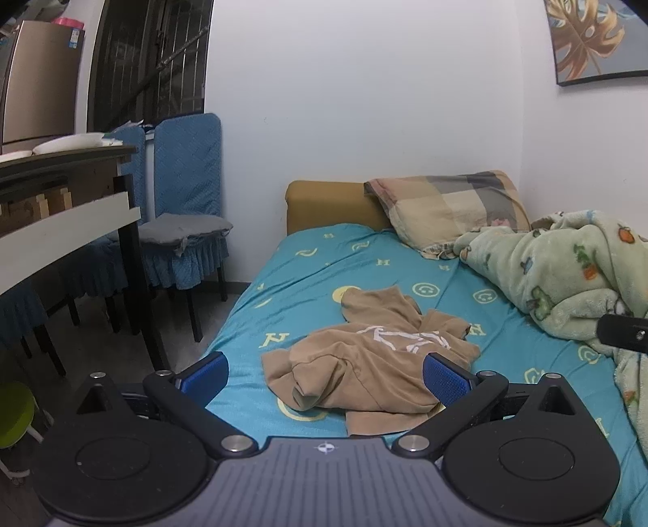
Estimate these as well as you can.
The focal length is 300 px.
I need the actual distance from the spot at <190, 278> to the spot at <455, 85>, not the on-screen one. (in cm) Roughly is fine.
142 cm.

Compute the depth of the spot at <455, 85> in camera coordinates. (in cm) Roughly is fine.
108 cm.

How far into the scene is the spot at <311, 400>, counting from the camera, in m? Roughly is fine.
0.34 m.

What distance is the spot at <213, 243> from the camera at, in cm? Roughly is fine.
122 cm.

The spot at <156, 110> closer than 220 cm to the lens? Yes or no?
Yes.

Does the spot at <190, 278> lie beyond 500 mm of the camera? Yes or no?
Yes.

